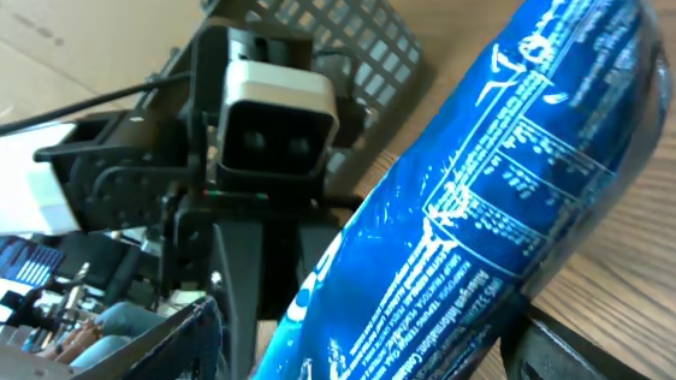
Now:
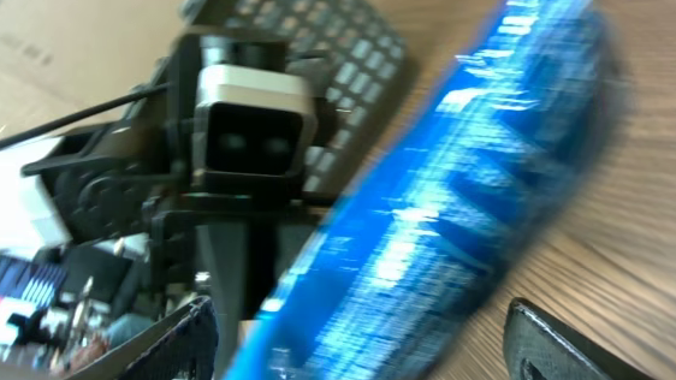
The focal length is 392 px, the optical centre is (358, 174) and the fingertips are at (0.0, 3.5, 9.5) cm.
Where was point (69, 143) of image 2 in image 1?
[83, 130]
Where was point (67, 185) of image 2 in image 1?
[81, 173]
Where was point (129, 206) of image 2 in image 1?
[142, 198]
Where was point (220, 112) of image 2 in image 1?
[243, 109]
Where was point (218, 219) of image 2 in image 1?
[235, 218]
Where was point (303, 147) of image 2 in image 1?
[325, 147]
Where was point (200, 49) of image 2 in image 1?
[227, 43]
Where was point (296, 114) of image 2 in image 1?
[321, 114]
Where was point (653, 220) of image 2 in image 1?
[674, 244]
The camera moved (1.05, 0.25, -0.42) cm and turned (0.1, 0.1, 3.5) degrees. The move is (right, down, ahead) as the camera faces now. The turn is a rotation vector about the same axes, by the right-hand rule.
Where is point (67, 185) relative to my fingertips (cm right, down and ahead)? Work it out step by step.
Same point in image 1: (81, 173)
Lens distortion: small
With the camera's turn undone = (81, 173) rotated by (-0.1, -0.1, -3.5) degrees = (80, 191)
Parallax in x = 80 - 67 = 13 px
Pixels from centre = 80 - 358 = -278 px
Depth = (focal length · move right - pixels from centre · move ahead) / parallax = (392 · 1.05 - (-278) · (-0.42)) / 13 = (411.6 - 116.76) / 13 = 294.84 / 13 = 22.7 cm
Right of the camera ≈ -17.1 cm
Down from the camera ≈ 0.6 cm
Offset = (right, down, depth) - fingertips = (-17.1, 0.6, 22.7) - (0.0, 3.5, 9.5) = (-17.1, -2.9, 13.2) cm
Is that point where the fingertips would close? no
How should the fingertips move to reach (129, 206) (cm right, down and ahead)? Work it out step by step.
Same point in image 1: (142, 198)
Lens distortion: small
With the camera's turn undone = (142, 198) rotated by (-0.1, -0.1, -3.5) degrees = (143, 212)
Parallax in x = 143 - 129 = 14 px
Pixels from centre = 143 - 358 = -215 px
Depth = (focal length · move right - pixels from centre · move ahead) / parallax = (392 · 1.05 - (-215) · (-0.42)) / 14 = (411.6 - 90.3) / 14 = 321.3 / 14 = 22.9 cm
Right of the camera ≈ -13.5 cm
Down from the camera ≈ 1.9 cm
Offset = (right, down, depth) - fingertips = (-13.5, 1.9, 22.9) - (0.0, 3.5, 9.5) = (-13.5, -1.6, 13.4) cm
Is that point where the fingertips would close? no
